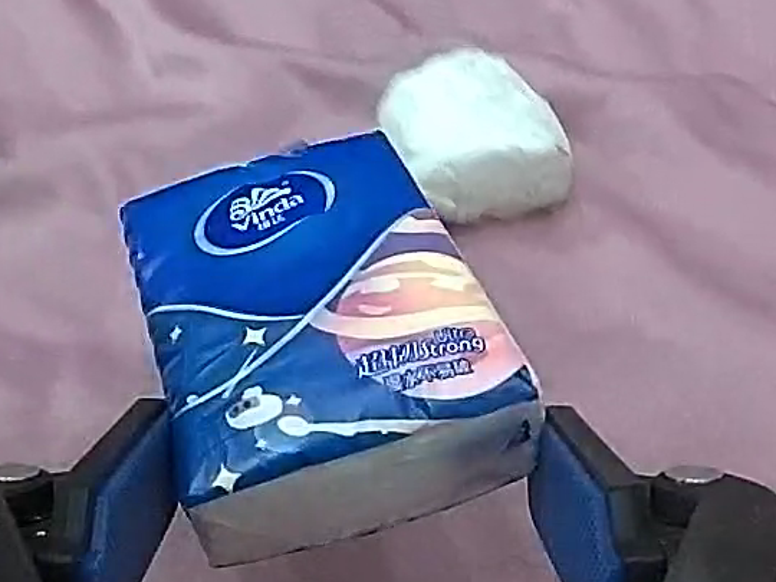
Is the blue tissue pack's width bigger than 7 centimeters? Reply YES or NO.
=> NO
